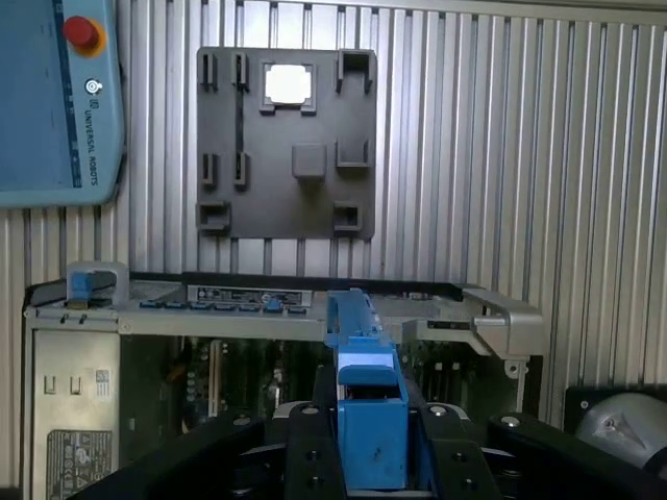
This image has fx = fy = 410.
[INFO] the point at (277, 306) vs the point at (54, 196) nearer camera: The point at (277, 306).
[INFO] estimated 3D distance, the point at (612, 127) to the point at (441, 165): 8.7 in.
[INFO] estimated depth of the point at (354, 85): 18.6 in.
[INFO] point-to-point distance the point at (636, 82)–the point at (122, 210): 25.1 in.
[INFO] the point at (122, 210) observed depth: 18.5 in.
